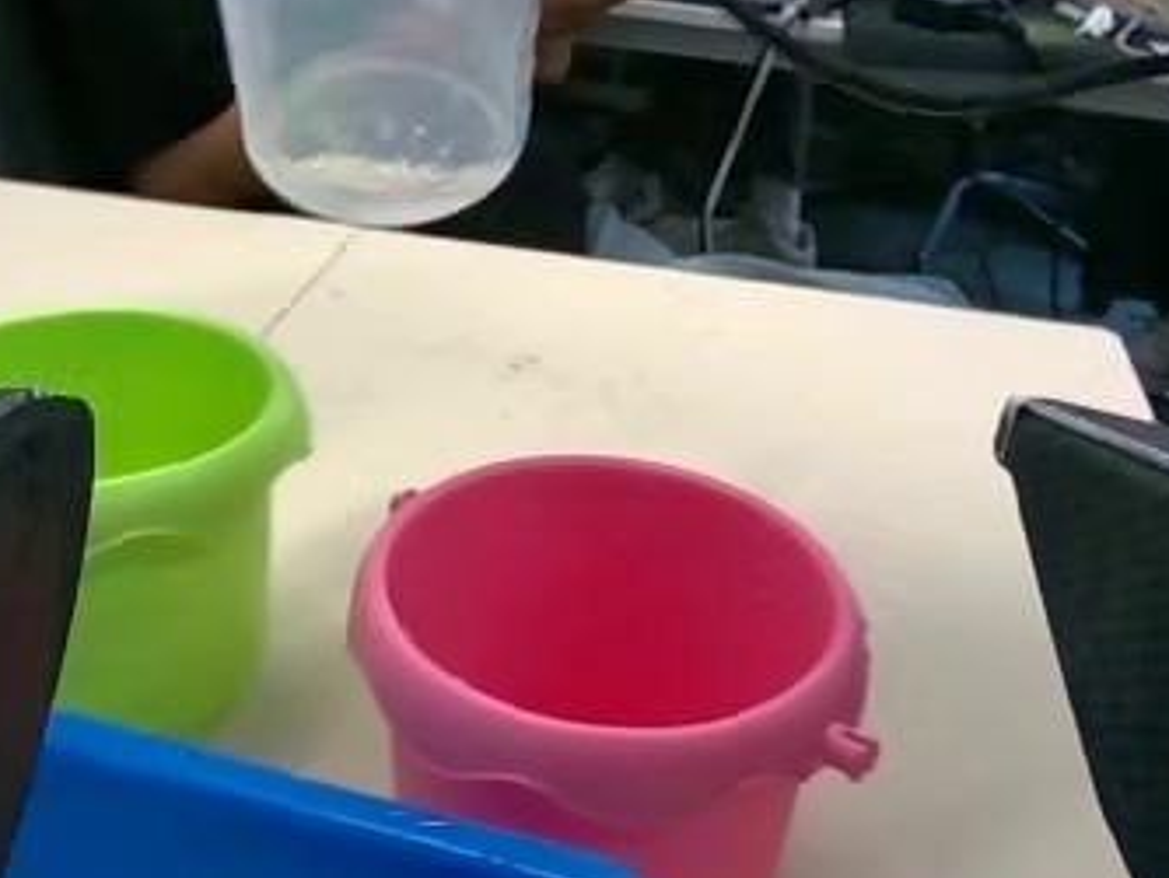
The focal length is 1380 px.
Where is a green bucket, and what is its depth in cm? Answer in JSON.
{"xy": [201, 414], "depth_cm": 44.4}
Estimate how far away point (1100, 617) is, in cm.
8.8
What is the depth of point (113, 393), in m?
0.45
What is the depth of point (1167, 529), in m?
0.08
